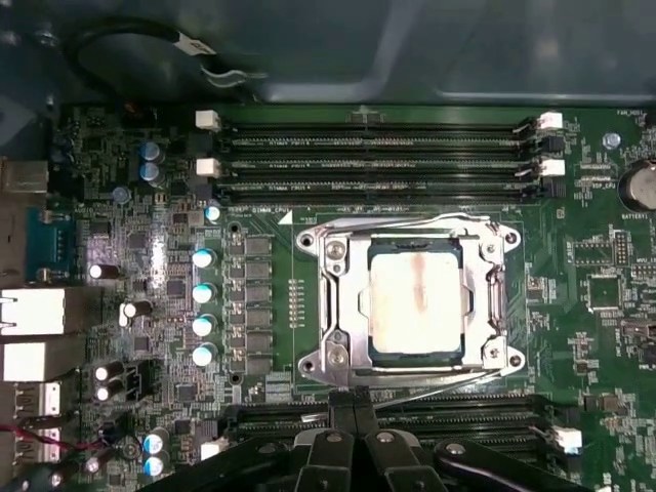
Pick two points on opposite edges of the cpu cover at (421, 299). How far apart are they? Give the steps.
True size ≈ 8.3 cm
Endpoints: (319, 302), (506, 297)
Size in the image = √((506 − 319)² + (302 − 297)²) = 187 px
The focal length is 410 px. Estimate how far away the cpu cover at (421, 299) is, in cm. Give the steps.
Distance from the camera = focal length × true size ÷ size in the image = 410 × 8.3 ÷ 187 = 18.2 cm
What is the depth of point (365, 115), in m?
0.19
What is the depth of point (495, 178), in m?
0.19
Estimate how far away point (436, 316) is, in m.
0.18
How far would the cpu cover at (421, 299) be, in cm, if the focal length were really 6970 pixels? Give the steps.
Distance from the camera = focal length × true size ÷ size in the image = 6970 × 8.3 ÷ 187 = 309.4 cm
